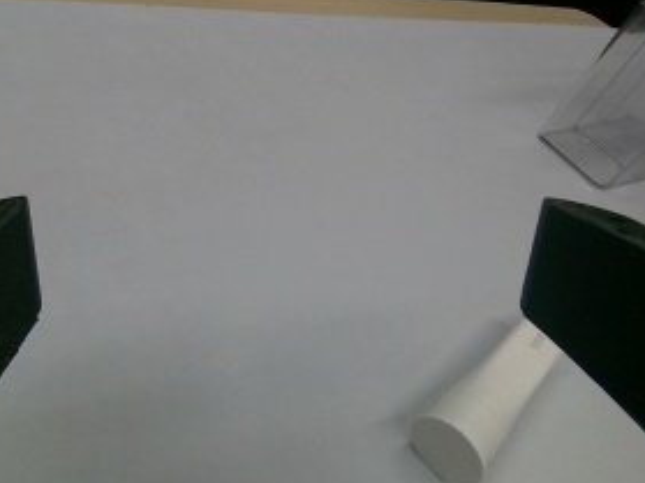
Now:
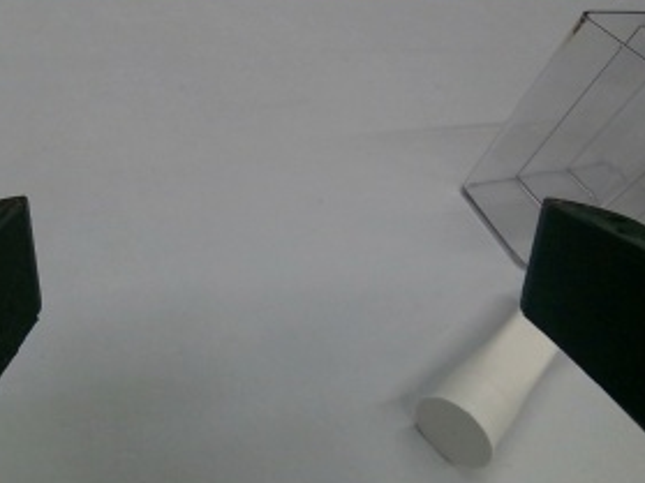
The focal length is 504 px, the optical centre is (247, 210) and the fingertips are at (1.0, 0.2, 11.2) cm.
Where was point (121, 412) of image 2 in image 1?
[125, 427]
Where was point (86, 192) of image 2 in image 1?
[93, 213]
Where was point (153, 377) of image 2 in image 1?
[156, 393]
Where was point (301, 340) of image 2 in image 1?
[300, 360]
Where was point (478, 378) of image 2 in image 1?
[470, 398]
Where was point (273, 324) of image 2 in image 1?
[273, 343]
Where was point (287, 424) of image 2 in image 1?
[286, 441]
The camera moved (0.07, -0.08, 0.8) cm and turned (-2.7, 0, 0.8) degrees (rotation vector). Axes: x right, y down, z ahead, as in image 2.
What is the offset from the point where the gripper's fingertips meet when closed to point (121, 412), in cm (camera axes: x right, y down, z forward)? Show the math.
Match in image 1: (125, 427)
Lens distortion: small
With the camera's turn undone = (125, 427) rotated by (2.7, 0, -0.8) degrees = (130, 401)
Parallax in y = 401 - 412 = -11 px
Pixels from centre = 401 - 210 = 191 px
Depth = (focal length * move down - pixels from centre * move ahead) / parallax = (504 * (-0.08) - 191 * 0.8) / (-11) = (-40.32 - 152.8) / (-11) = -193.12 / (-11) = 17.6 cm
Right of the camera = (x - centre x) * depth / focal length = (121 - 247) * 17.6 / 504 = -4.4 cm
Down from the camera = (y - centre y) * depth / focal length = (412 - 210) * 17.6 / 504 = 7.1 cm
From the fingertips = (right, down, depth) - fingertips = (-4.4, 7.1, 17.6) - (1.0, 0.2, 11.2) = (-5.4, 6.9, 6.4) cm
Between the fingers? no
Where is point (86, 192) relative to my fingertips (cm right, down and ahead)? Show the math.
Match in image 1: (93, 213)
Lens distortion: small
With the camera's turn undone = (93, 213) rotated by (2.7, 0, -0.8) degrees = (93, 191)
Parallax in x = 93 - 86 = 7 px, too small to triangulate
Estimated depth ~ 22.6 cm
Right of the camera = (x - centre x) * depth / focal length = (86 - 247) * 22.6 / 504 = -7.2 cm
Down from the camera = (y - centre y) * depth / focal length = (192 - 210) * 22.6 / 504 = -0.8 cm
From the fingertips = (right, down, depth) - fingertips = (-7.2, -0.8, 22.6) - (1.0, 0.2, 11.2) = (-8.2, -1.0, 11.4) cm
Between the fingers? no
